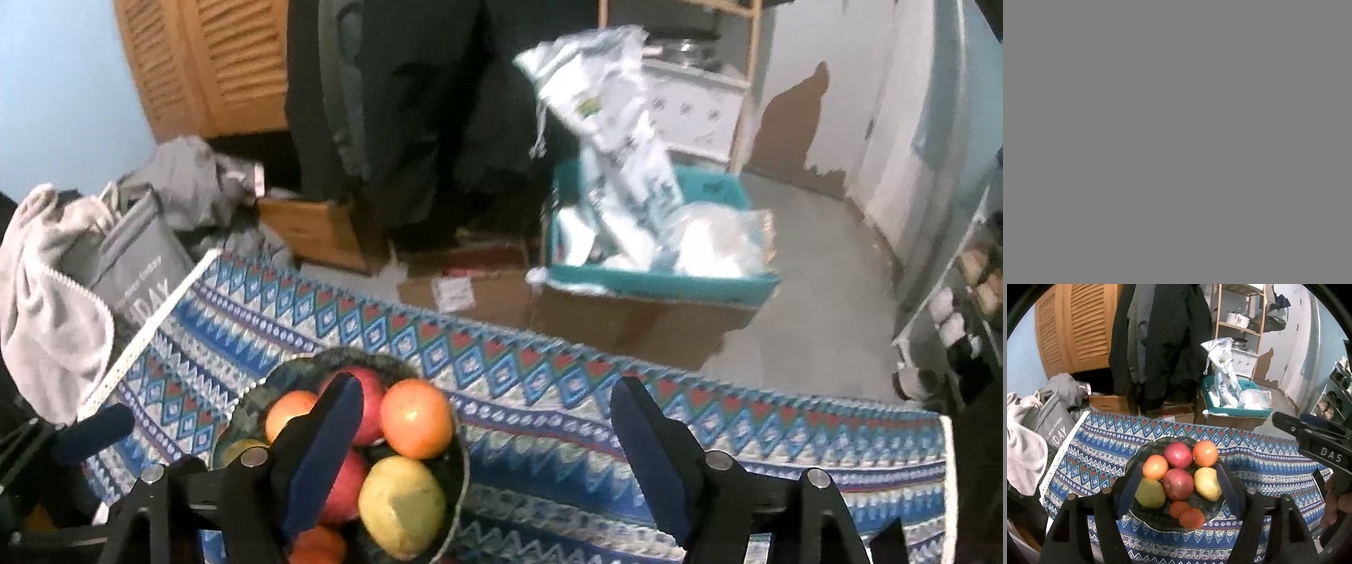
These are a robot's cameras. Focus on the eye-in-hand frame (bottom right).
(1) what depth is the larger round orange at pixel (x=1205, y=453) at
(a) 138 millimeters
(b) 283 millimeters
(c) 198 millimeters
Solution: (b) 283 millimeters
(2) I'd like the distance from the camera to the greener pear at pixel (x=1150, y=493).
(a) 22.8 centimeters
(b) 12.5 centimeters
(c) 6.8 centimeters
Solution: (a) 22.8 centimeters
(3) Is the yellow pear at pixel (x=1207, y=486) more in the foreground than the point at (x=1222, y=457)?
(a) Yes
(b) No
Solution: (a) Yes
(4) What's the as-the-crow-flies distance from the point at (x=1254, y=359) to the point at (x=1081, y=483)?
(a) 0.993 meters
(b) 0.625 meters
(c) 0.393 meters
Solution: (a) 0.993 meters
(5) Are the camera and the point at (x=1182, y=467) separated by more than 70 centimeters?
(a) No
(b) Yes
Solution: (a) No
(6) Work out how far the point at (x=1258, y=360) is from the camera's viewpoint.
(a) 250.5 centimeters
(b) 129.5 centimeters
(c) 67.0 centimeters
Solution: (b) 129.5 centimeters
